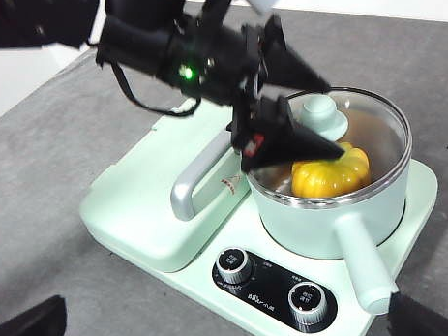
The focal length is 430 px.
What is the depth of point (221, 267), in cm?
43.5
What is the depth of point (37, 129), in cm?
83.1
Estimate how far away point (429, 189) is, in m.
0.46
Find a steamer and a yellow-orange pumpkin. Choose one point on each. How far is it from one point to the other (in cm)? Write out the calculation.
Steamer: at (325, 227), depth ≈ 39.3 cm
Yellow-orange pumpkin: at (330, 175), depth ≈ 43.5 cm
Gap in the image plane ≈ 5.1 cm
Depth gap = 43.5 - 39.3 = 4.2 cm
Distance = sqrt(gap in the image plane^2 + depth gap^2) = sqrt(5.1^2 + 4.2^2) = 6.6 cm
